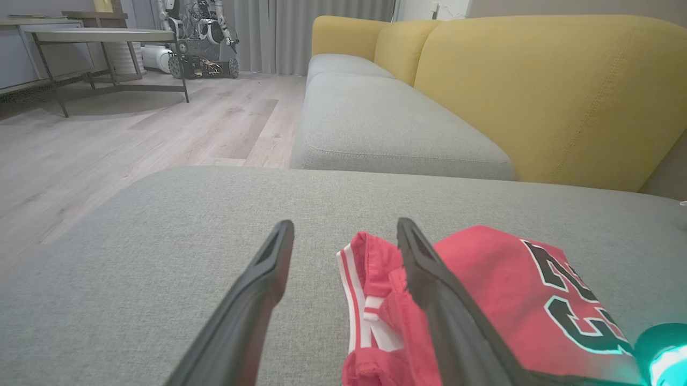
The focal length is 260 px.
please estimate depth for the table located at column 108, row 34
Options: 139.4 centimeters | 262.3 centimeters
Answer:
139.4 centimeters
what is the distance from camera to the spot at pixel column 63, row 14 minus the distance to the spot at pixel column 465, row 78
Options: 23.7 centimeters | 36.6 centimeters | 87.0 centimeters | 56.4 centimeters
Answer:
87.0 centimeters
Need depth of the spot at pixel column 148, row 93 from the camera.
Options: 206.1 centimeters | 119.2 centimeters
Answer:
206.1 centimeters
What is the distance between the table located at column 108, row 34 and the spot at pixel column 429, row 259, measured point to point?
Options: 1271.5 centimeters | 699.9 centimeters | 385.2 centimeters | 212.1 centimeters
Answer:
212.1 centimeters
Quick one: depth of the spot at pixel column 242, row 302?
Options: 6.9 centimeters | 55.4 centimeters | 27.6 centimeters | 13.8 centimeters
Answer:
6.9 centimeters
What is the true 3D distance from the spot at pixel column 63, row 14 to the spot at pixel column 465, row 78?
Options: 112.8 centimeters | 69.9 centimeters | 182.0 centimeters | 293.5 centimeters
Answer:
293.5 centimeters
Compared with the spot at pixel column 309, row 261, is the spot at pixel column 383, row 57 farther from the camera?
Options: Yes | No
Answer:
Yes
